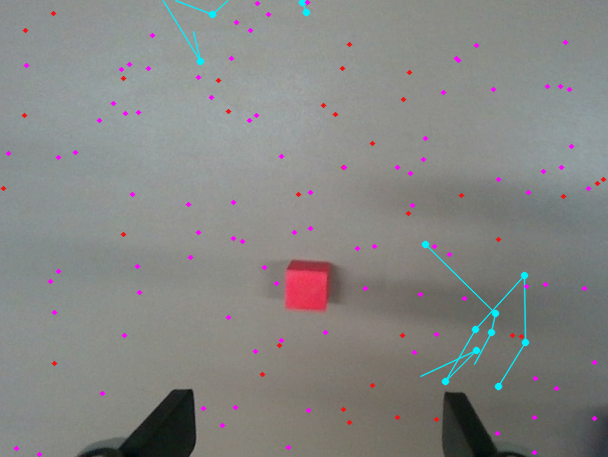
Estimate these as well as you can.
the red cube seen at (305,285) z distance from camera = 34.4 centimeters
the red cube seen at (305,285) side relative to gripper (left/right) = Left
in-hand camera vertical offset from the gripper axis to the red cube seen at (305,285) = 2.5 centimeters up
